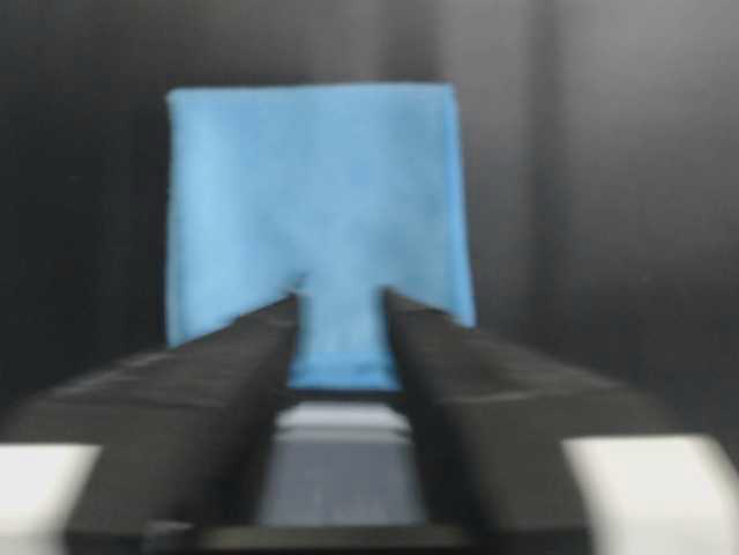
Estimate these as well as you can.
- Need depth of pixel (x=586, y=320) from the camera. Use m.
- The camera is 0.380 meters from pixel (x=586, y=320).
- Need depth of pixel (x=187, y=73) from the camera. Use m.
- The camera is 0.391 meters from pixel (x=187, y=73).
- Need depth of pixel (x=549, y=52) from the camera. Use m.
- The camera is 0.390 meters from pixel (x=549, y=52).
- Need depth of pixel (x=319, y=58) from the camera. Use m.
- The camera is 0.392 meters from pixel (x=319, y=58).
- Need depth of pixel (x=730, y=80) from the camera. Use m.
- The camera is 0.390 meters from pixel (x=730, y=80).
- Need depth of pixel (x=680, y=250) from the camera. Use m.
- The camera is 0.383 meters from pixel (x=680, y=250).
